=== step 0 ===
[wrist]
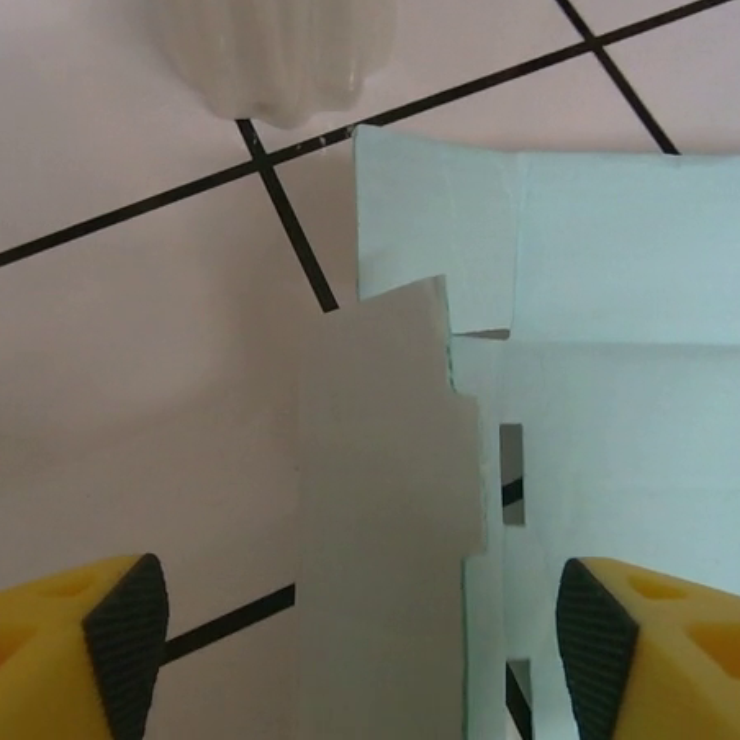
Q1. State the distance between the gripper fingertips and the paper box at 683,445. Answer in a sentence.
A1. The paper box at 683,445 is located 3.5in from the end effector's fingertips.

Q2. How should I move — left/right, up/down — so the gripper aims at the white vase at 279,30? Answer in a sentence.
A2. To face the white vase at 279,30 head-on, the hand should translate 0.7in left and 2.9in up.

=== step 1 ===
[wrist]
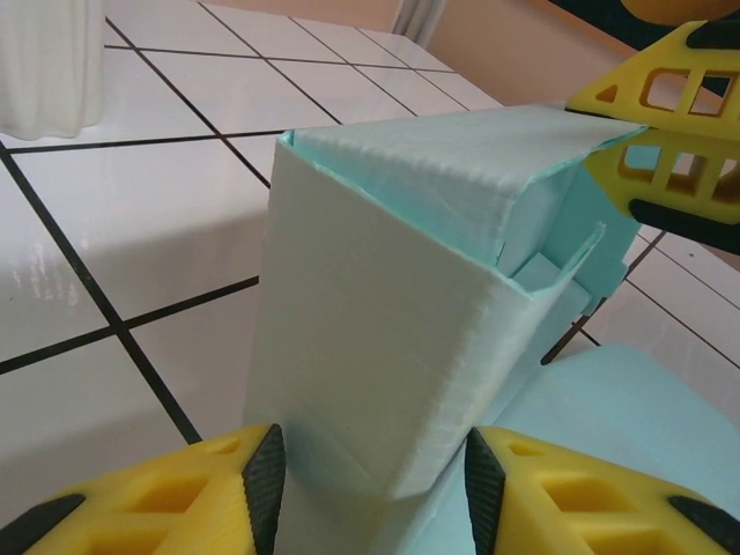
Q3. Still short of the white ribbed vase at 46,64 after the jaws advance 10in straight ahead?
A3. no

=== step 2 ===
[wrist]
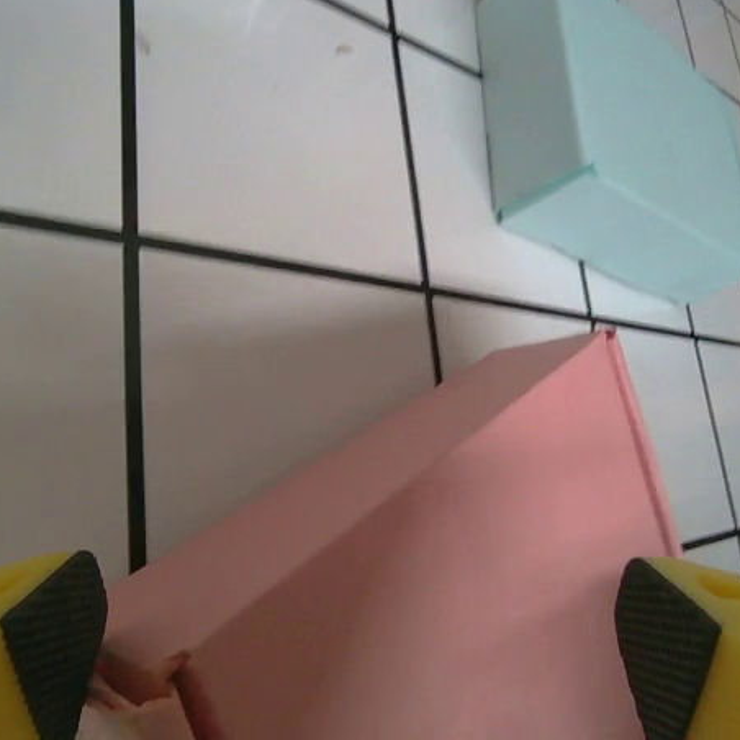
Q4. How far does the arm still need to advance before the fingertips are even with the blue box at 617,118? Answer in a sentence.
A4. The blue box at 617,118 lies ahead of the gripper tips, along the gripper axis, by 7.4in.

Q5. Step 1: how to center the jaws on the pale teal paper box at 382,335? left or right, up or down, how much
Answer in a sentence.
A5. To center the pale teal paper box at 382,335 on the tool axis, the gripper moves 0.0in right and 1.4in up.

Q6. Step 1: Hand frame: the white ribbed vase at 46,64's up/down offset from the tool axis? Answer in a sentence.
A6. In the end effector frame, the vertical misalignment between the approach axis and the white ribbed vase at 46,64 is 2.7in up.

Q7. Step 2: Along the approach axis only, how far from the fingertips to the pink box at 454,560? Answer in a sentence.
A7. The remaining forward travel before the fingers are even with the pink box at 454,560 is 1.3in.

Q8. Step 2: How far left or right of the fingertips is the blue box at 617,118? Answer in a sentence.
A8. For the fingers to line up with the blue box at 617,118, the hand should shift 3.8in right.

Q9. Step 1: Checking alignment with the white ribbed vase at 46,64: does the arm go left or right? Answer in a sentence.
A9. With respect to the fingers, the white ribbed vase at 46,64 is located on the left.

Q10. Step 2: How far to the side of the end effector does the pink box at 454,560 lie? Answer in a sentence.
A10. Seen from the wrist camera, the pink box at 454,560 is offset from the fingertips by 0.8in right.

